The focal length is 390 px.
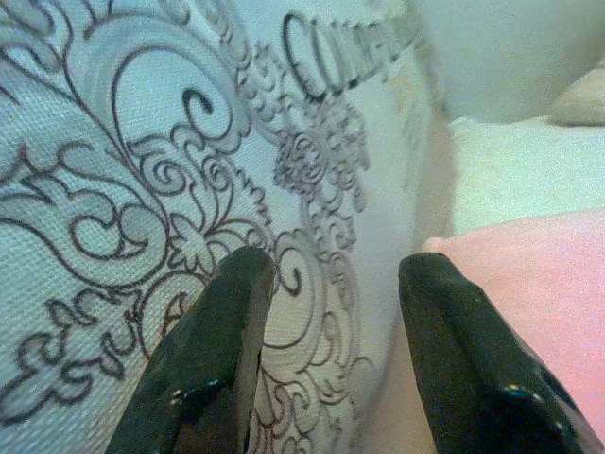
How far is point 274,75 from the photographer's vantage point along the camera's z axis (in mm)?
193

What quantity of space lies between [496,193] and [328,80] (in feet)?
1.517

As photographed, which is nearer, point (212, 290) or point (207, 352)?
point (207, 352)

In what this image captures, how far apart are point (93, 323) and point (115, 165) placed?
4.2 cm

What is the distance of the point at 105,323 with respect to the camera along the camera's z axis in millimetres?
91

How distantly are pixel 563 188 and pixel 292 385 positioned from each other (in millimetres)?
601

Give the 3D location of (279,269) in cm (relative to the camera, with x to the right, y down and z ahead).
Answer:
(-1.0, 1.7, 15.7)

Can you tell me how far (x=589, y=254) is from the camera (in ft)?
0.766

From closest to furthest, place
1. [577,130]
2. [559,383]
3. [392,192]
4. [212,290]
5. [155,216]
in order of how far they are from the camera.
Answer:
[559,383] < [212,290] < [155,216] < [392,192] < [577,130]

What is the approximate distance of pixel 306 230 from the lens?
0.184m

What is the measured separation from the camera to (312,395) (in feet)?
0.531

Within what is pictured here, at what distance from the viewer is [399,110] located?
0.440 meters

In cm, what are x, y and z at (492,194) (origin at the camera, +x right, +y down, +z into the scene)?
(30.2, -5.4, 61.1)

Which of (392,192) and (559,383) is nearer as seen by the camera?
(559,383)

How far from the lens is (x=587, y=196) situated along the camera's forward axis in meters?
0.548

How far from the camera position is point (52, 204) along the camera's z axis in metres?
0.088

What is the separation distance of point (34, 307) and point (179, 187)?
5.1cm

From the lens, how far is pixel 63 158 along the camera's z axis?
3.67 inches

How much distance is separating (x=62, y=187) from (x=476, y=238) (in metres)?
0.278

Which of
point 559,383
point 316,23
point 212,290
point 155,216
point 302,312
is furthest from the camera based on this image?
point 316,23

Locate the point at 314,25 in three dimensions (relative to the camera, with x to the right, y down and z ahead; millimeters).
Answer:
(7, -135, 254)

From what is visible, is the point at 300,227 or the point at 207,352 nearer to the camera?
the point at 207,352

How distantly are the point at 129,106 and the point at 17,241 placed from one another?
0.050 metres
